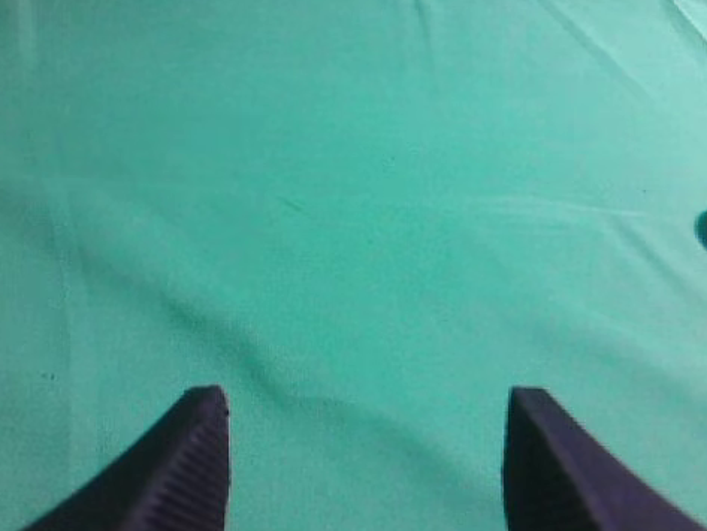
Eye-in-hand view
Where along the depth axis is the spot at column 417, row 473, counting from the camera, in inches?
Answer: The depth is 9.2 in.
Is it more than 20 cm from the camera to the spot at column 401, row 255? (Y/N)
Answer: Y.
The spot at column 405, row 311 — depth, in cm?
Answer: Approximately 28.6 cm.
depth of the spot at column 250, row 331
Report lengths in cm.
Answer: 27.3 cm, roughly.
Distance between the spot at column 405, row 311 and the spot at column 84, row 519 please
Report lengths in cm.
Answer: Roughly 21.1 cm in a straight line.
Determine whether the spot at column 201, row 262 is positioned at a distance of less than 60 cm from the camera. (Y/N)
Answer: Y.
